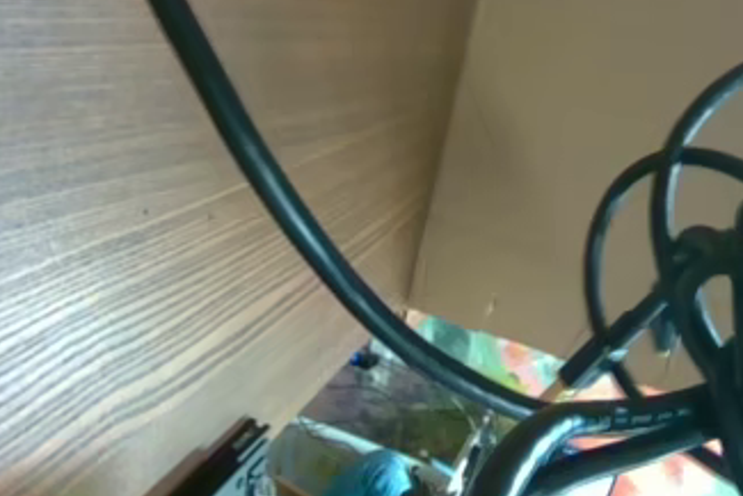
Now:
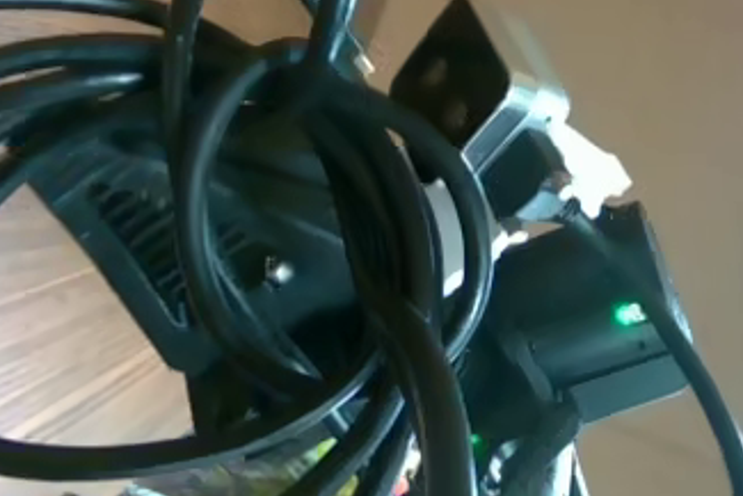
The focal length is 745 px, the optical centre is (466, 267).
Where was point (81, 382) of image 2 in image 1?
[243, 305]
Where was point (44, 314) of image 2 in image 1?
[198, 234]
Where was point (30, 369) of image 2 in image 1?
[193, 291]
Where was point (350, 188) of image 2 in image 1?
moved
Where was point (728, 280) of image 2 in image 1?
out of view
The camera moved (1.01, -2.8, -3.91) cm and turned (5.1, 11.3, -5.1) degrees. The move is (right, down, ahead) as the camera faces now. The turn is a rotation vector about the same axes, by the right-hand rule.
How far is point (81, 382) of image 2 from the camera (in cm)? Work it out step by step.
Same point in image 1: (243, 305)
Lens distortion: small
Corrected for the turn = (243, 305) rotated by (-5.1, -11.3, 5.1) degrees = (62, 349)
Parallax in y = 349 - 382 = -33 px
Pixels from centre = 349 - 267 = 82 px
Depth = (focal length * move down - pixels from centre * move ahead) / parallax = (745 * (-2.8) - 82 * (-3.91)) / (-33) = (-2086 - (-320.62)) / (-33) = -1765.38 / (-33) = 53.5 cm
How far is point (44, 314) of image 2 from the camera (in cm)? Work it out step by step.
Same point in image 1: (198, 234)
Lens distortion: small
Corrected for the turn = (198, 234) rotated by (-5.1, -11.3, 5.1) degrees = (19, 268)
Parallax in y = 268 - 314 = -46 px
Pixels from centre = 268 - 267 = 1 px
Depth = (focal length * move down - pixels from centre * move ahead) / parallax = (745 * (-2.8) - 1 * (-3.91)) / (-46) = (-2086 - (-3.91)) / (-46) = -2082.09 / (-46) = 45.3 cm
